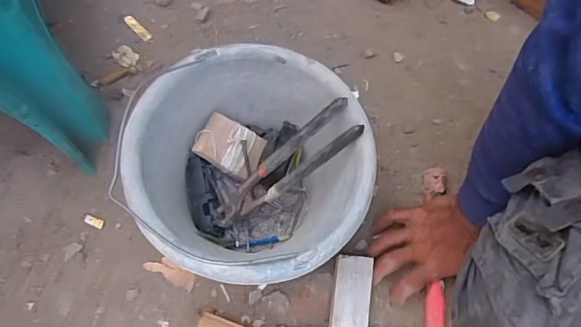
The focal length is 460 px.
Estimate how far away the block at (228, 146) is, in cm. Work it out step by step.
Opposite edges: (199, 131), (257, 167)
Actual size ≈ 8.7 cm
Apparent size = √((257 - 199)² + (167 - 131)²) = 68 px
Depth = focal length × actual size / apparent size = 460 × 8.7 / 68 = 58.9 cm
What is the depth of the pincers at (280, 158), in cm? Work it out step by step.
Opposite edges: (344, 97), (220, 224)
Actual size ≈ 21.2 cm
Apparent size = √((344 - 220)² + (224 - 97)²) = 177 px
Depth = focal length × actual size / apparent size = 460 × 21.2 / 177 = 55.1 cm
